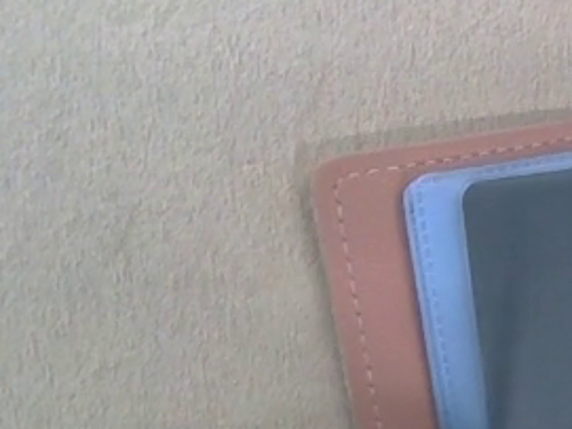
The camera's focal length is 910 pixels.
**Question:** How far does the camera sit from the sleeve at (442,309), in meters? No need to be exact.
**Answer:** It's about 0.15 meters away.

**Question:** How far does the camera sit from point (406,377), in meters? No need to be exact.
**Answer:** It's about 0.15 meters away.

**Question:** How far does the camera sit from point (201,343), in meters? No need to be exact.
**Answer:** It's about 0.15 meters away.

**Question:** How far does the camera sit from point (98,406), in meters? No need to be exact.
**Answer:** It's about 0.15 meters away.

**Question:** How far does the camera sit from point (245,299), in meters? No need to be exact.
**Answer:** It's about 0.15 meters away.

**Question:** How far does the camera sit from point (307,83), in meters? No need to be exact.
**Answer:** It's about 0.15 meters away.

